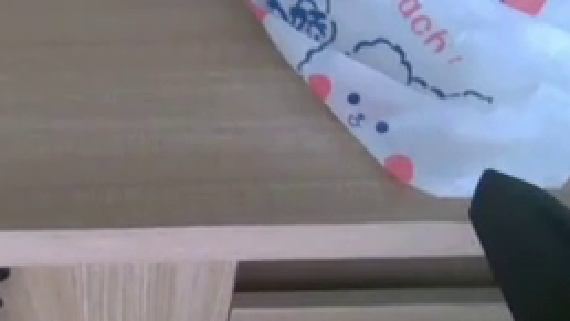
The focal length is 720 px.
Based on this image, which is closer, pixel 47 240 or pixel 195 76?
pixel 47 240

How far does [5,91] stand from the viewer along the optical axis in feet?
1.409

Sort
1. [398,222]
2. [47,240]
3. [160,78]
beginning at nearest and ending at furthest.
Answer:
[47,240], [398,222], [160,78]

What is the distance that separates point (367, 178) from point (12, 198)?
0.198 meters

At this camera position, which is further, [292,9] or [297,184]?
[292,9]

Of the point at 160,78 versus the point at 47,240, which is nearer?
the point at 47,240

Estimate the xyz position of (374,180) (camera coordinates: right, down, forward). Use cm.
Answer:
(4.7, 1.3, 43.1)

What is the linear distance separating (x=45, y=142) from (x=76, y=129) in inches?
0.82

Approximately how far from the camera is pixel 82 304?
16.95 inches

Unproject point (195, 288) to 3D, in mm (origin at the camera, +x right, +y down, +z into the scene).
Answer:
(-54, 79, 443)

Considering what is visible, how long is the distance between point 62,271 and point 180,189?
0.084 m

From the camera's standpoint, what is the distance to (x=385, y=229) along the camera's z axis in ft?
1.347

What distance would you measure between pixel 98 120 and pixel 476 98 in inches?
8.11

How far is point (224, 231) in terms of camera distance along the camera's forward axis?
0.386m

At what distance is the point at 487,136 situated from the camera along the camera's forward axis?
1.378 ft

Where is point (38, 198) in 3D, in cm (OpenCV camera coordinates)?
(-13.0, 2.0, 37.3)

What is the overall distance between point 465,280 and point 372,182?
129 millimetres

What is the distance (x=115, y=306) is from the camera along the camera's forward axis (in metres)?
0.437

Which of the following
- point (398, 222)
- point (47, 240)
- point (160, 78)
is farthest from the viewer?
point (160, 78)

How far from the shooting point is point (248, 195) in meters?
0.404

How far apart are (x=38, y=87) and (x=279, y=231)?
0.573 feet

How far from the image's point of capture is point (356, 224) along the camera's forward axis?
0.404m

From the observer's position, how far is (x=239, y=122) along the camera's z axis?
1.462 ft
